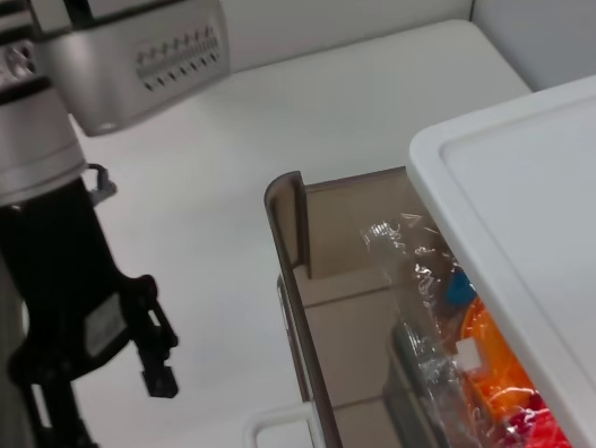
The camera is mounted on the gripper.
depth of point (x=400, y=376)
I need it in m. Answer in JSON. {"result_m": 0.376}
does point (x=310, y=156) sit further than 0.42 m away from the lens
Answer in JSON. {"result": true}
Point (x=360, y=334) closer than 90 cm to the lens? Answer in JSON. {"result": true}
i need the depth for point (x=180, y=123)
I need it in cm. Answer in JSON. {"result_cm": 76.0}
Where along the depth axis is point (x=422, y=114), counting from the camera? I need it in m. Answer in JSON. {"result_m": 0.745}
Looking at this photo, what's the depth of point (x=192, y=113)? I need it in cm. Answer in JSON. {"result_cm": 76.8}
